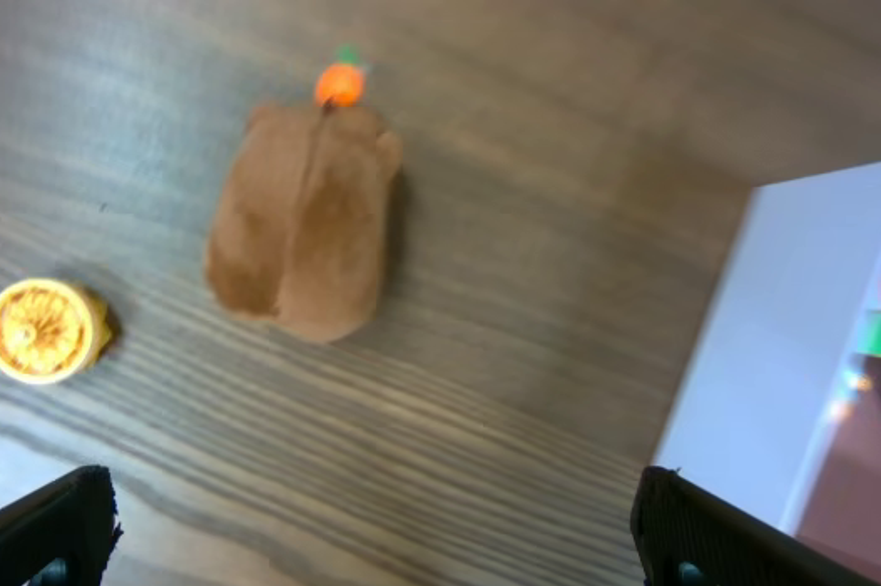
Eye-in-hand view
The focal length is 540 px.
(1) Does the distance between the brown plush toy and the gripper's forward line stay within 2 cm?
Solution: no
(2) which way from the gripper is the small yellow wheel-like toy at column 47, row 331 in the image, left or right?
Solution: left
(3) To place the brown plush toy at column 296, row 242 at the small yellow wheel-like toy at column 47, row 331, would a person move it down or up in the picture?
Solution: down
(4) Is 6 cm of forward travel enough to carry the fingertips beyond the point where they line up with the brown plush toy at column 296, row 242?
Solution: no
